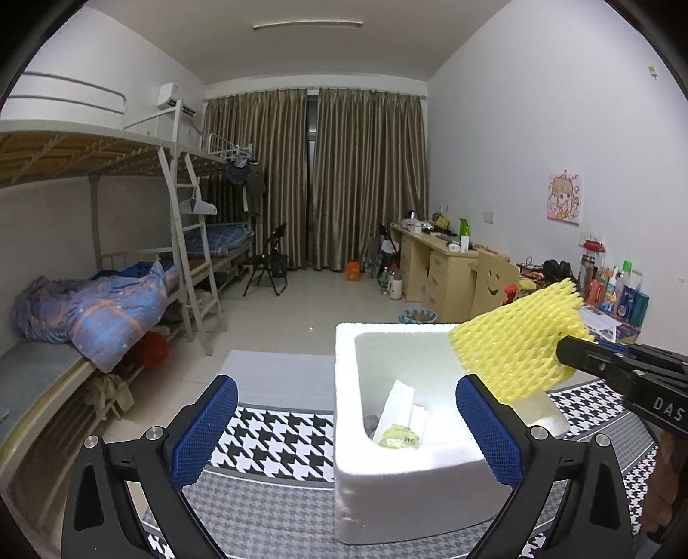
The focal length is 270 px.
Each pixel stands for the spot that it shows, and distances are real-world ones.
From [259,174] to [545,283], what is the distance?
334.4 cm

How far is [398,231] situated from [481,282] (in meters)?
2.112

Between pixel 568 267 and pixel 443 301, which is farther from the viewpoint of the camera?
pixel 443 301

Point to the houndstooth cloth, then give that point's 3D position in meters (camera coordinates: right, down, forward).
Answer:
[275, 443], at (-0.092, 0.186, 0.301)

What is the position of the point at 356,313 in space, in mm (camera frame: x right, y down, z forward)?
(94, 127, 2472)

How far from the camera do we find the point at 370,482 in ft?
0.396

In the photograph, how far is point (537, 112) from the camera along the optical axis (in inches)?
43.86

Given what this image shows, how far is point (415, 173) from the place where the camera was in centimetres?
335.9

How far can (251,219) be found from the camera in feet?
11.041

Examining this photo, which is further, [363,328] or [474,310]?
[474,310]

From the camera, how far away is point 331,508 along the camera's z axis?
0.217 meters

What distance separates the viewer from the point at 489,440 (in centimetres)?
7.5

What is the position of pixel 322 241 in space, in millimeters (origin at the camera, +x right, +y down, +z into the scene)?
(-335, -829, 3664)

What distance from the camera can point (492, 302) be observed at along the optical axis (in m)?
1.164

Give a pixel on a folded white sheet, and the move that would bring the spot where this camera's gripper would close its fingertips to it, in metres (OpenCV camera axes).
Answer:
(400, 400), offset (0.060, 0.077, 0.146)

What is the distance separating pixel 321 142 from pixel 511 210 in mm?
2637

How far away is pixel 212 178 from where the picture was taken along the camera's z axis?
3204 millimetres

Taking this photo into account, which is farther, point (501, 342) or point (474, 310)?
point (474, 310)

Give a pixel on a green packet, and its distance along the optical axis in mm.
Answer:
(398, 437), 219 mm

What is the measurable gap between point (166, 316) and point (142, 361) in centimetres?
70.0

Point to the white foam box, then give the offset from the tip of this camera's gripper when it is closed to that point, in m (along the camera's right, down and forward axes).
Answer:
(413, 482), offset (0.039, 0.070, -0.007)
